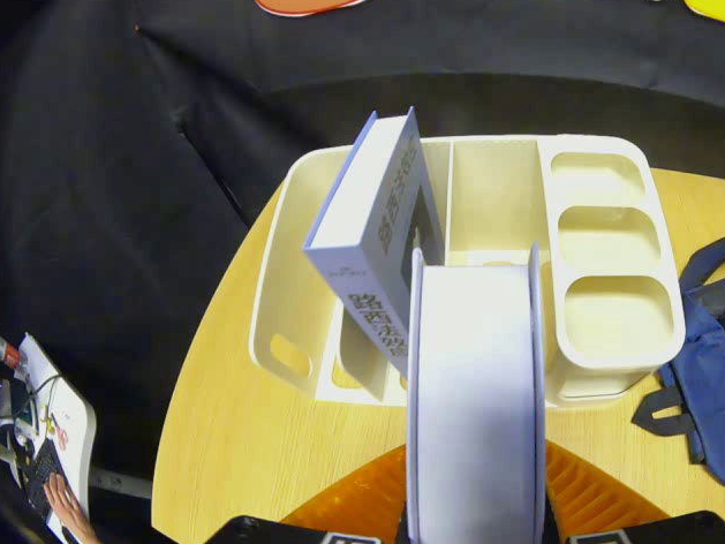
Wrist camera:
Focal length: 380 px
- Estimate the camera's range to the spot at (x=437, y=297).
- Approximately 10.8 cm.
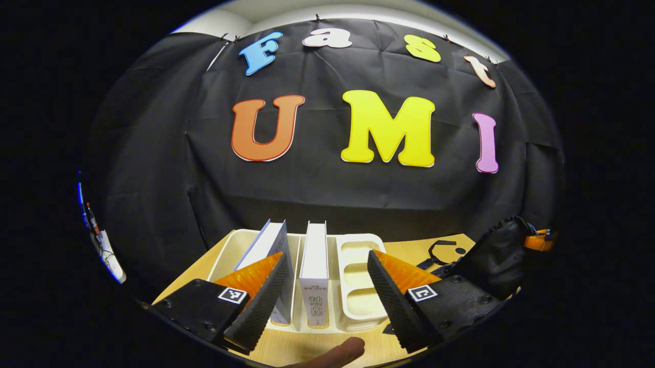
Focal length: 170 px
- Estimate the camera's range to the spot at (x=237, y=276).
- Approximately 8.8 cm.
